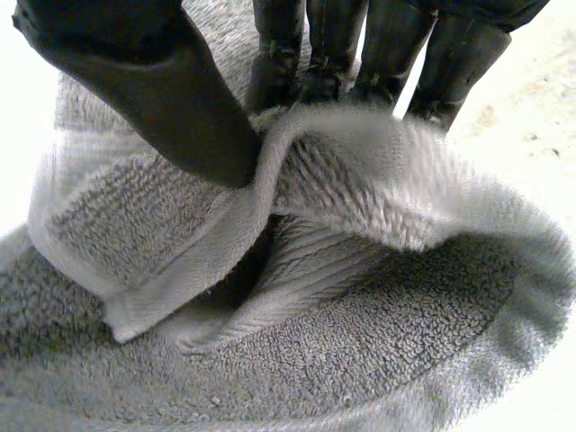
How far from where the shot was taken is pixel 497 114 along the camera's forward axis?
0.607 meters

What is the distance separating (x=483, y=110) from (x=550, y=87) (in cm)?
9.7

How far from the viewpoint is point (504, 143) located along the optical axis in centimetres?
59.6

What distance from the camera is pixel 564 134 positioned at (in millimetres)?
544

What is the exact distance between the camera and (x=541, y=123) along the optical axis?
56.4 cm

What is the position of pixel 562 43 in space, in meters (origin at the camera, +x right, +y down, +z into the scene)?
(0.437, -0.267, 0.555)

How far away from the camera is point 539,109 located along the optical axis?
56.7cm

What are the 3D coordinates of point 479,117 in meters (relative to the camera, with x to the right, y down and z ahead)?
(0.346, -0.170, 0.626)

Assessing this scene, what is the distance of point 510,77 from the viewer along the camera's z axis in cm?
59.8

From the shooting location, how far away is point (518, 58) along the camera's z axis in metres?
0.592

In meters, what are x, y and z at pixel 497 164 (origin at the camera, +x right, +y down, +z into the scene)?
(0.364, -0.084, 0.603)

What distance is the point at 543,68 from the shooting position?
56.9 centimetres

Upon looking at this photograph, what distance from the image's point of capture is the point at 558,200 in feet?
1.781
